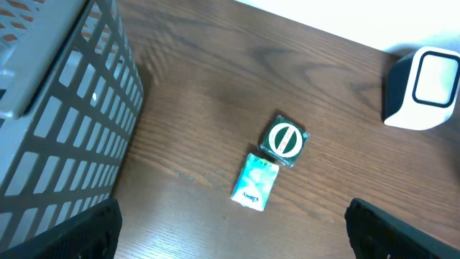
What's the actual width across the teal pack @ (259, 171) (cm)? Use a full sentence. For the teal pack @ (259, 171), the width is 5.0 centimeters.
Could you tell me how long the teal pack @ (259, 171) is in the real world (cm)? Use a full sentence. The physical length of the teal pack @ (259, 171) comes to roughly 7.4 centimeters.
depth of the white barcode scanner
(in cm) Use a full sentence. The image puts the white barcode scanner at a depth of 37.1 centimeters.
